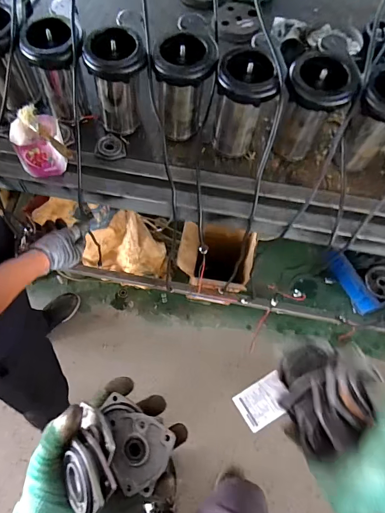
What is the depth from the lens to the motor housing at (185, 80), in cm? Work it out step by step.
Edge pixels: (185, 31), (185, 141)
Actual size parallel to the image plane ≈ 22.5 cm
Size in the image = 141 - 31 = 110 px
Focal length ≈ 360 px
Depth = focal length · actual size / size in the image = 360 · 22.5 / 110 = 73.6 cm
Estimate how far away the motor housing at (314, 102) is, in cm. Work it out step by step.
Edge pixels: (317, 50), (296, 161)
Actual size parallel to the image plane ≈ 22.2 cm
Size in the image = √((317 - 296)² + (161 - 50)²) = 113 px
Depth = focal length · actual size / size in the image = 360 · 22.2 / 113 = 70.7 cm
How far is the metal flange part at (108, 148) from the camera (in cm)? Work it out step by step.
Edge pixels: (94, 147), (126, 147)
Actual size parallel to the image plane ≈ 7.0 cm
Size in the image = 126 - 94 = 32 px
Depth = focal length · actual size / size in the image = 360 · 7.0 / 32 = 78.8 cm
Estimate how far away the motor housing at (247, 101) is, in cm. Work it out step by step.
Edge pixels: (249, 47), (240, 158)
Actual size parallel to the image plane ≈ 22.3 cm
Size in the image = √((249 - 240)² + (158 - 47)²) = 111 px
Depth = focal length · actual size / size in the image = 360 · 22.3 / 111 = 72.3 cm
